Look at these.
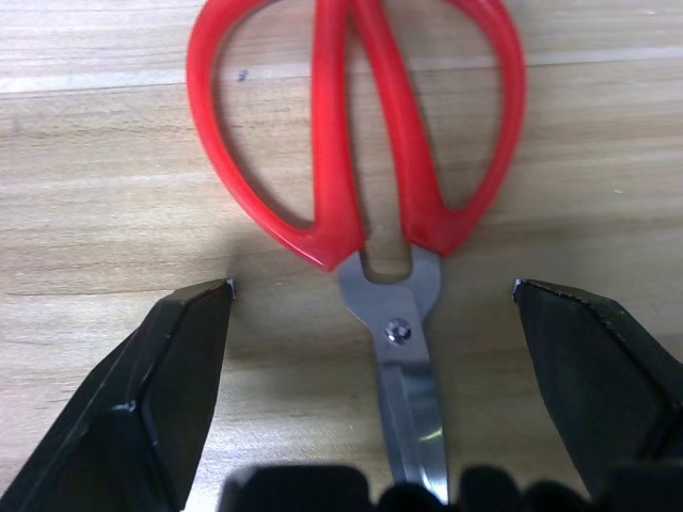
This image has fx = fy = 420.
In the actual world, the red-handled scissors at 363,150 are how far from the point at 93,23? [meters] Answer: approx. 0.089 metres
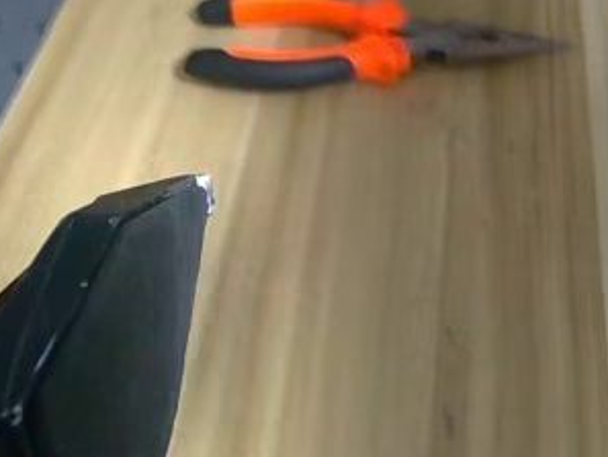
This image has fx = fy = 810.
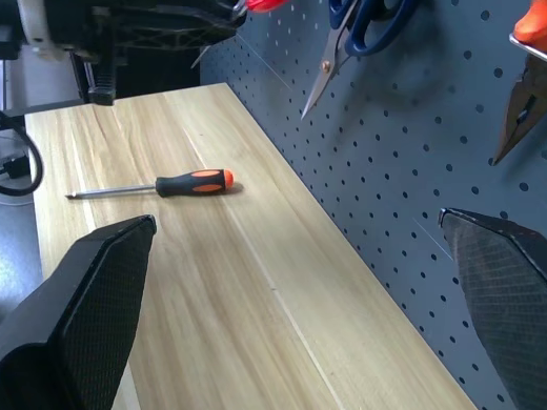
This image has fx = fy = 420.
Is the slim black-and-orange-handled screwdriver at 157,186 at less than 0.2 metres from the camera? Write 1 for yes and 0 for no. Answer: 0
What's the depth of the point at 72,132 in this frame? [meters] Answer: approx. 0.531 metres
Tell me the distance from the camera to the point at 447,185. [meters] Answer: approx. 0.292 metres
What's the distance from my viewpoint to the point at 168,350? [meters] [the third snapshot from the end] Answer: approx. 0.068 metres
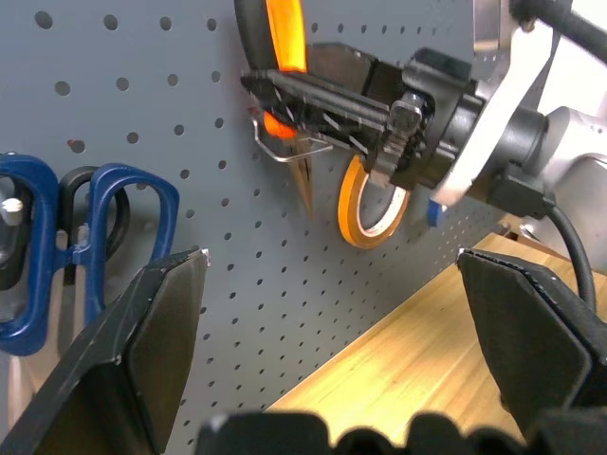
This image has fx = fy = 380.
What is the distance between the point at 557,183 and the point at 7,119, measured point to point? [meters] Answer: approx. 0.235 metres
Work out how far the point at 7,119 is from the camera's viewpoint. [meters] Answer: approx. 0.145 metres
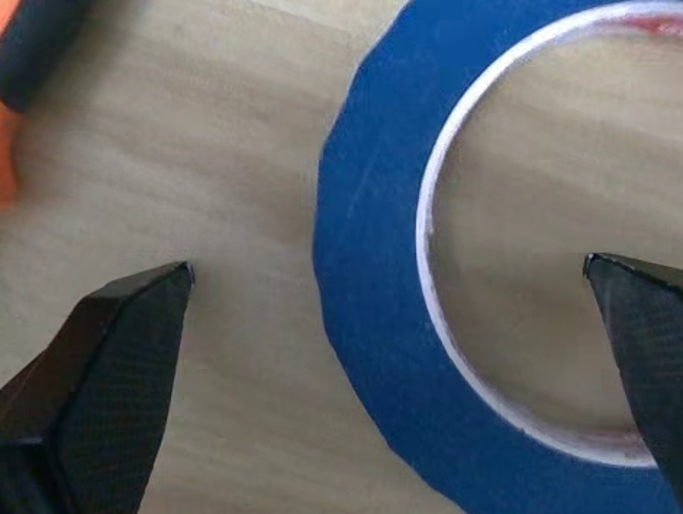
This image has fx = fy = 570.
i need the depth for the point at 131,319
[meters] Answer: approx. 0.078 metres
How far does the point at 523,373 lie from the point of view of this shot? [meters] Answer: approx. 0.109 metres
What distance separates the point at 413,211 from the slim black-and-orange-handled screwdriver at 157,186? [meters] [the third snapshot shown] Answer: approx. 0.270 metres
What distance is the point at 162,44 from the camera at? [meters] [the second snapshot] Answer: approx. 0.350 metres
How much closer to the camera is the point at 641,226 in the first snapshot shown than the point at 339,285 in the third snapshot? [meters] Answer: 0.286 metres
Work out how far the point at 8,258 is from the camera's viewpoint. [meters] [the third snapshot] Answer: approx. 1.153 metres
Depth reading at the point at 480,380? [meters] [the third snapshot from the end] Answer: approx. 0.317 metres
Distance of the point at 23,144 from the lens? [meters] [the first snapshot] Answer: approx. 0.114 metres
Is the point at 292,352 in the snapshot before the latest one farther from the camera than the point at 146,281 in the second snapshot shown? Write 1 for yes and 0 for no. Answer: 1
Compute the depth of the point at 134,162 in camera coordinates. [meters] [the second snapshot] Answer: approx. 0.315 metres
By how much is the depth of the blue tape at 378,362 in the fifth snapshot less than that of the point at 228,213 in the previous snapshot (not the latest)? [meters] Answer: 0.131 metres
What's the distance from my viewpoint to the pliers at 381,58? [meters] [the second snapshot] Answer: approx. 0.328 metres
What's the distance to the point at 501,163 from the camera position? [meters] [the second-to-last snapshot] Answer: approx. 0.166 metres
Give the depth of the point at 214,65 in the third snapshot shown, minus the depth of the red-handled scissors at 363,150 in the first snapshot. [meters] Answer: 0.587 metres
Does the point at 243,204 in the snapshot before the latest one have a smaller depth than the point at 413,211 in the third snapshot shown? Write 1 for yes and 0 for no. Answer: 1
